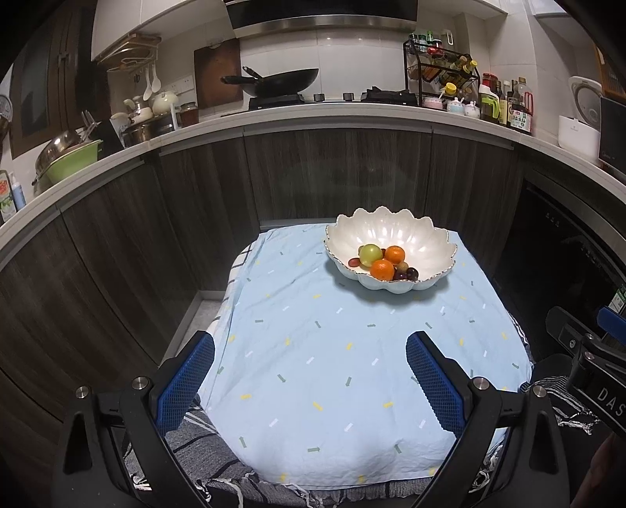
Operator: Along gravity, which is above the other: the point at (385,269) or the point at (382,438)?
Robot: It's the point at (385,269).
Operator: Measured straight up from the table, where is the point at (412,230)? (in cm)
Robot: It's 3.5 cm up.
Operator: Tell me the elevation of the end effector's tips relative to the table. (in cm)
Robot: I'd estimate 21.3 cm.
